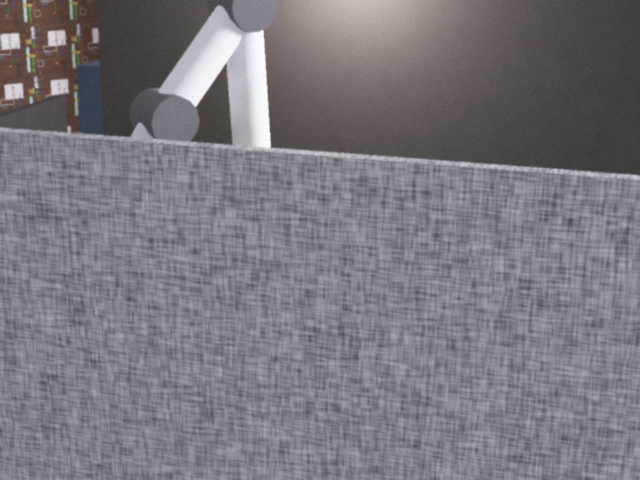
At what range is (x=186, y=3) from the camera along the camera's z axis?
2247 mm

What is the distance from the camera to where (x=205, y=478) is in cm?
132.1

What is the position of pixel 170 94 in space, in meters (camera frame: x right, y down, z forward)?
(-0.217, -0.211, 1.555)

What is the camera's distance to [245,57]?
161.4cm

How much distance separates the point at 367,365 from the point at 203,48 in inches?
23.48

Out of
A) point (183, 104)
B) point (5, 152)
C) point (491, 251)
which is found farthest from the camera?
point (183, 104)

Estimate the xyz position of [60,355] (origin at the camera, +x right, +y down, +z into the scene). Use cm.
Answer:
(-32.2, 14.3, 132.7)

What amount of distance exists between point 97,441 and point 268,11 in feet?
2.218

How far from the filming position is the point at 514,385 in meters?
1.176

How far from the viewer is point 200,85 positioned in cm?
157.2

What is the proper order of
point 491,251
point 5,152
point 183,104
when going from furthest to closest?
point 183,104 → point 5,152 → point 491,251

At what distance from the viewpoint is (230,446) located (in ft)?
4.258

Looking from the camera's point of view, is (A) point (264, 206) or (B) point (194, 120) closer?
(A) point (264, 206)

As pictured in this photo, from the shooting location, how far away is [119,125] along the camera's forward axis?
2370mm

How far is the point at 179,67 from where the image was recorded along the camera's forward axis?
157.2cm

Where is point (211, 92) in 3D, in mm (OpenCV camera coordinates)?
(-232, -316, 2289)

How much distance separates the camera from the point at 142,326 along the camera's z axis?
4.210 feet

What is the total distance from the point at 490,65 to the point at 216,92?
0.585 metres

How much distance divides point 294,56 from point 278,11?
97 mm

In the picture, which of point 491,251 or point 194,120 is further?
point 194,120

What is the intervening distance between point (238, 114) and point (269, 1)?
0.178 metres

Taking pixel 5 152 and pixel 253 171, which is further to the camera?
pixel 5 152

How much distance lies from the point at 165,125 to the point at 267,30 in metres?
0.737
